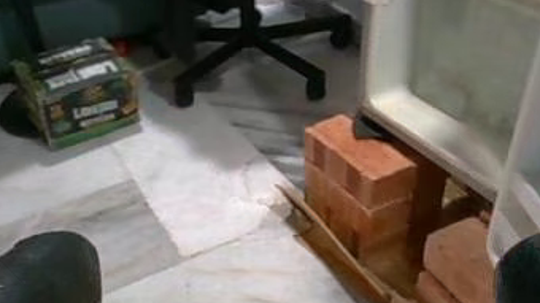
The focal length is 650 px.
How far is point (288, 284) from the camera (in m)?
1.112
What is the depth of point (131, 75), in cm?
145.7
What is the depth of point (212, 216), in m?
1.263
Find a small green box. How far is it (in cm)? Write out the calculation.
Location: (83, 88)
Edge pixels: (29, 107), (133, 73)
Size in pixels = √((133 − 29)² + (107 − 73)²) = 109 px
True size ≈ 24.0 cm
Distance = focal length × true size ÷ size in pixels = 650 × 24.0 ÷ 109 = 143.1 cm
